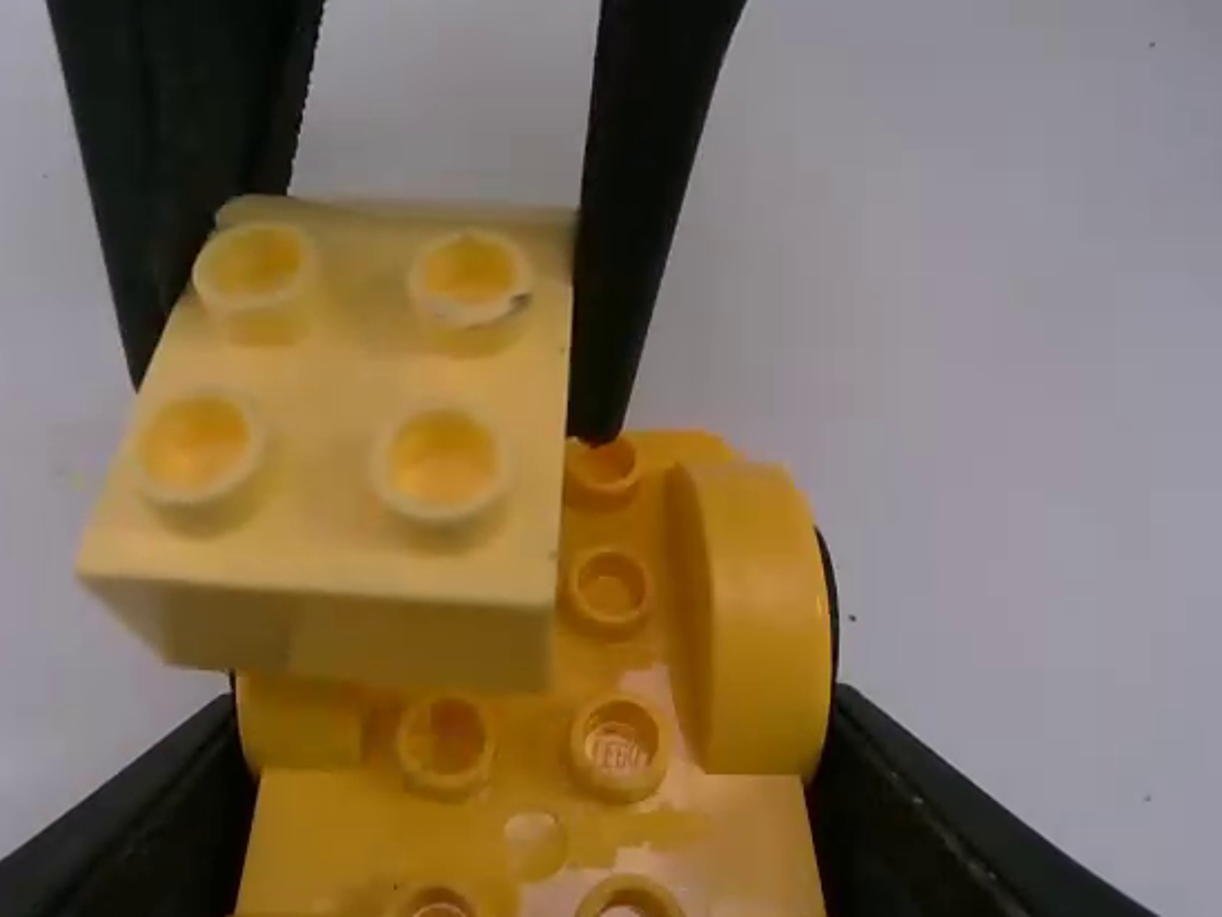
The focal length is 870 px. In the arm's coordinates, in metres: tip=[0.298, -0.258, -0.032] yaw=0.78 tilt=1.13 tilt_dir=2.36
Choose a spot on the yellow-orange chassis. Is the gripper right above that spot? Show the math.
Yellow-orange chassis: at (533, 844)
Where the gripper would land: (533, 742)
Gap right in the picture ≈ 0.001 m
Gap up in the picture ≈ -0.013 m
Picture right, in the arm's axes = (cos(yaw), sin(yaw)) = (cos(0.78), sin(0.78)) = (0.711, 0.703)
Picture up, in the arm's axes = (-sin(yaw), cos(yaw)) = (-0.703, 0.711)
Move = gap right × picture right + gap up × picture up = 0.001 × (0.711, 0.703) + (-0.013) × (-0.703, 0.711) = (0.010, -0.009) m
New position = tip + move = (0.298, -0.258) + (0.010, -0.009) = (0.308, -0.267) m
Length of the move = √(0.010² + (-0.009)²) = 0.013 m
Lined up (within 0.02 m)? 0.013 < 0.02, so yes
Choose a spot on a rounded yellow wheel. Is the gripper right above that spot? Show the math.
Rounded yellow wheel: at (760, 622)
Where the gripper would land: (533, 742)
Gap right in the picture ≈ 0.022 m
Gap up in the picture ≈ 0.004 m
Picture right, in the arm's axes = (cos(yaw), sin(yaw)) = (cos(0.78), sin(0.78)) = (0.711, 0.703)
Picture up, in the arm's axes = (-sin(yaw), cos(yaw)) = (-0.703, 0.711)
Move = gap right × picture right + gap up × picture up = 0.022 × (0.711, 0.703) + 0.004 × (-0.703, 0.711) = (0.013, 0.018) m
New position = tip + move = (0.298, -0.258) + (0.013, 0.018) = (0.311, -0.240) m
Length of the move = √(0.013² + 0.018²) = 0.022 m
Lined up (within 0.02 m)? 0.022 ≥ 0.02, so no
